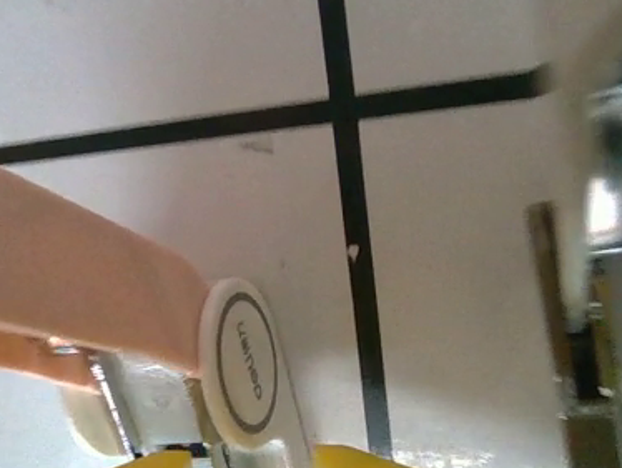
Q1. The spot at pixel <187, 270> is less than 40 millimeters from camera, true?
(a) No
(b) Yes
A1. a

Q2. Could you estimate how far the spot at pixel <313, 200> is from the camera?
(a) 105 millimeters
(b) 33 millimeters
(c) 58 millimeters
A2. a

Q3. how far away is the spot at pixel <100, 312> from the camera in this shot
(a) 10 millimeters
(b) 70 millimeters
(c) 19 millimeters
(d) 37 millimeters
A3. b

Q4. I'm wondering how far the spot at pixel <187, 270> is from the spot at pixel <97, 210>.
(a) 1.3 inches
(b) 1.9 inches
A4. a

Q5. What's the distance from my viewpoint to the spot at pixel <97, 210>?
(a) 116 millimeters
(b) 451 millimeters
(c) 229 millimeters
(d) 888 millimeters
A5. a

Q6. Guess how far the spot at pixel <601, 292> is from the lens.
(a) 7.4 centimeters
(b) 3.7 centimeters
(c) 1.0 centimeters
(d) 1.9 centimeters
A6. a

